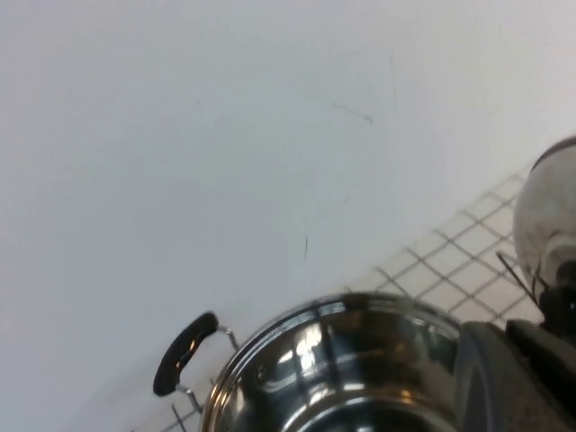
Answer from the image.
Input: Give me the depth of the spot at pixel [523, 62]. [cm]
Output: 71.4cm
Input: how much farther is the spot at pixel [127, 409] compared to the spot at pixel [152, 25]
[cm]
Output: 14.7cm
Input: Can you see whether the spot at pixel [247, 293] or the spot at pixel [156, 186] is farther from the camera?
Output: The spot at pixel [247, 293]
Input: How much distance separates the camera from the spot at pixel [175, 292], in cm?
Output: 58.3cm
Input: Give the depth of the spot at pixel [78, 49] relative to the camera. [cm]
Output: 44.0cm
